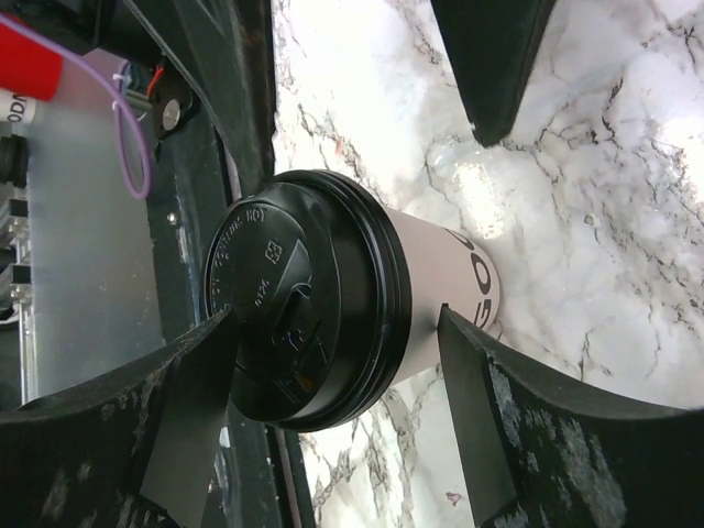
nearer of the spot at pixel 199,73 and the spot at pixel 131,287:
The spot at pixel 199,73.
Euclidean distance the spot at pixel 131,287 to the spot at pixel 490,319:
0.399 meters.
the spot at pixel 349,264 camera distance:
0.124 meters.
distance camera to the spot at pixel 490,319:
0.208 meters.
